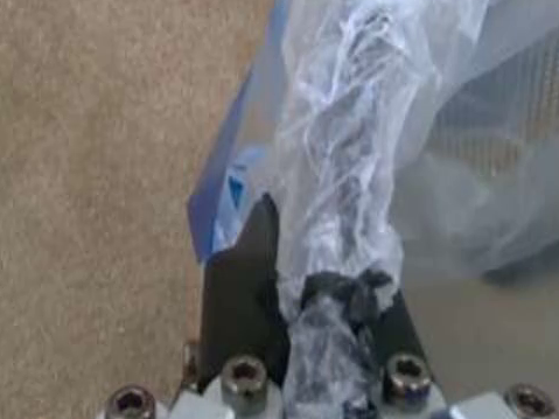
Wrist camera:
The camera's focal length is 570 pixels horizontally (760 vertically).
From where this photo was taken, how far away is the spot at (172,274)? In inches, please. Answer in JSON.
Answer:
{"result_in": 16.6}
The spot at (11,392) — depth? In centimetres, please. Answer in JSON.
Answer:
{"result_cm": 34.2}
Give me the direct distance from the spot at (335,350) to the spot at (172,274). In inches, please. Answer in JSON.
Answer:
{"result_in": 13.1}
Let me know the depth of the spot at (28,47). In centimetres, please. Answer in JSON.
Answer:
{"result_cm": 43.7}
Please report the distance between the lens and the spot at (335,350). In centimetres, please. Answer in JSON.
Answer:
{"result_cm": 10.3}
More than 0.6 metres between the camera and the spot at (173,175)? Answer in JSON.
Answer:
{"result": false}
